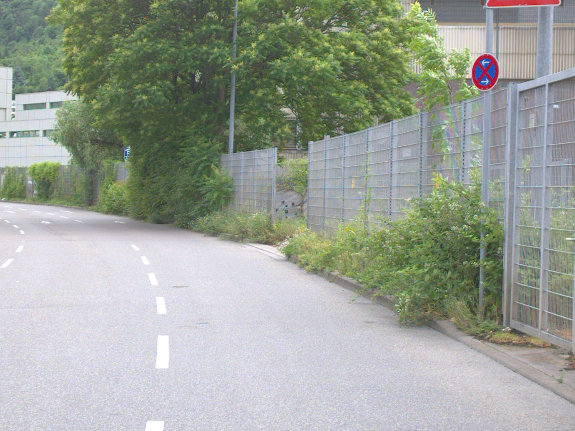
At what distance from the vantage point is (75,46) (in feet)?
198

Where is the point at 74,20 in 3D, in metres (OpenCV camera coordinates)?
(-7.67, -6.96, 51.13)

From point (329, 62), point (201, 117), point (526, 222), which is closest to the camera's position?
point (526, 222)

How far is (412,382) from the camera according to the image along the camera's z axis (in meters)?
12.0

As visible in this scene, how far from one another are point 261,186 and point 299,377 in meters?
31.7

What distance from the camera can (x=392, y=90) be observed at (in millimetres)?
53044

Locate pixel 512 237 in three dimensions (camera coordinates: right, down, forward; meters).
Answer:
(2.42, 0.23, 15.42)

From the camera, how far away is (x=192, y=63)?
180ft

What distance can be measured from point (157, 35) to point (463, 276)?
110ft

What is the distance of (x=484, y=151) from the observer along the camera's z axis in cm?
1710

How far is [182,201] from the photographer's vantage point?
2175 inches

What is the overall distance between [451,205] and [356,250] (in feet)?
26.5

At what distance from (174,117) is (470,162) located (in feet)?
135

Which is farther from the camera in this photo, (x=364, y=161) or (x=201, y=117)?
(x=201, y=117)

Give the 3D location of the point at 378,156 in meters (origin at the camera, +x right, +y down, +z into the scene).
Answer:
(1.61, -1.04, 25.29)

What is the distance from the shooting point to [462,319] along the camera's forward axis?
16364mm

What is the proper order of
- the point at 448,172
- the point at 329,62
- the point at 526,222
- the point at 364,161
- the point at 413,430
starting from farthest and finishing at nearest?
1. the point at 329,62
2. the point at 364,161
3. the point at 448,172
4. the point at 526,222
5. the point at 413,430

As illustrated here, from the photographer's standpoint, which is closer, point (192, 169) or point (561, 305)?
point (561, 305)

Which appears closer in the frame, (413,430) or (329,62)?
(413,430)

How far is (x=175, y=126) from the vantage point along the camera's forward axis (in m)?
55.0

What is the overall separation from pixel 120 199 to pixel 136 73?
23.3 meters

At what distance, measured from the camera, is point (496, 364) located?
44.3 ft

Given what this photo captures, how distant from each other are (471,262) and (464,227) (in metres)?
0.72
